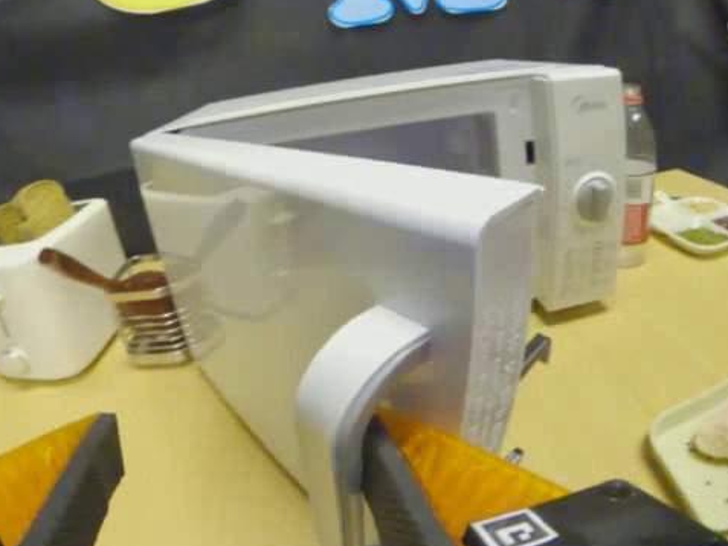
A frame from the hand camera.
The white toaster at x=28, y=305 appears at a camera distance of 393 millimeters.
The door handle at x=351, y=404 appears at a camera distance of 121 millimeters.
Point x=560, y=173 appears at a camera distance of 407 millimeters.
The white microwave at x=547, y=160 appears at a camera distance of 413 millimeters.
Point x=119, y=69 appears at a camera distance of 652 millimeters.
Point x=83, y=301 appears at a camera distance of 459 millimeters.
